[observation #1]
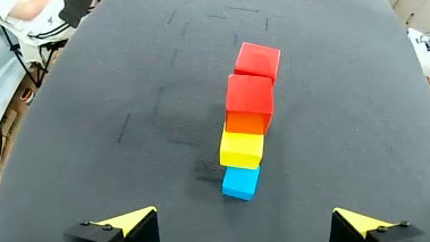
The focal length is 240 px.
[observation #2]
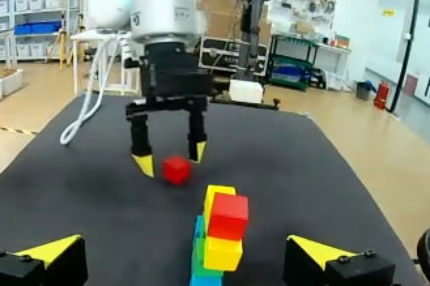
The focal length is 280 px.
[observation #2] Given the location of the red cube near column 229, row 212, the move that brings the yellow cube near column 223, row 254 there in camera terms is 0.004 metres to the right, 0.039 metres up and 0.004 metres back.
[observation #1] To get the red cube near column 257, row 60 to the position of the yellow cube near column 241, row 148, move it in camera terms 0.012 metres to the left, 0.066 metres down and 0.004 metres back.
